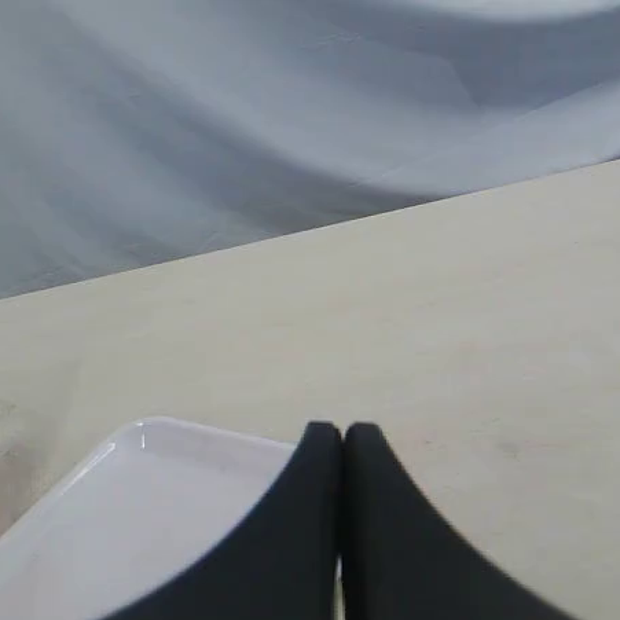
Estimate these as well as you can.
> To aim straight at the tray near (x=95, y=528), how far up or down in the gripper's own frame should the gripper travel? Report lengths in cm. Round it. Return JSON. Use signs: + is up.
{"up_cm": -18}
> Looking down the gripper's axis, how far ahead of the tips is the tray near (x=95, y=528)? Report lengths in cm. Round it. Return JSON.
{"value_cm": 22}
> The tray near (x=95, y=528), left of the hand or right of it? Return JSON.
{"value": "left"}
